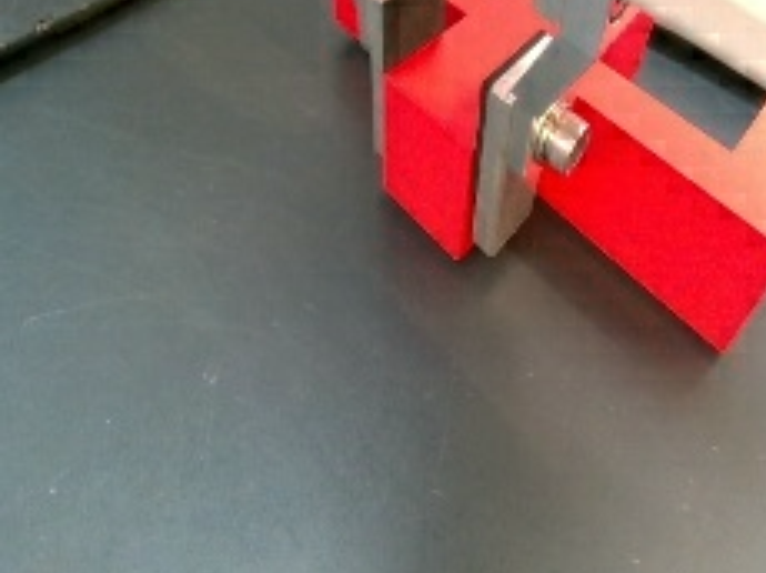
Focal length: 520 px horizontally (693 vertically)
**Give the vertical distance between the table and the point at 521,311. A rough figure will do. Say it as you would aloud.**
Zero inches

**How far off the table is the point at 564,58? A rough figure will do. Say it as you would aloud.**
Two inches

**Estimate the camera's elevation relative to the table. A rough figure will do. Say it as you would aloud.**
Four inches

